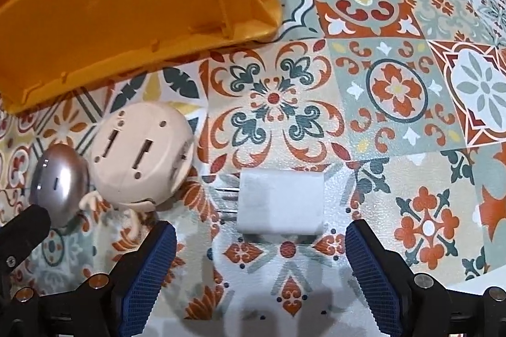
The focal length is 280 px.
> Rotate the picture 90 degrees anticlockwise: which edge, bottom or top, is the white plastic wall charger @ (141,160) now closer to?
bottom
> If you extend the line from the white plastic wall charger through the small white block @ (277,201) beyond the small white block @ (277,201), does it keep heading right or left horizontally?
right
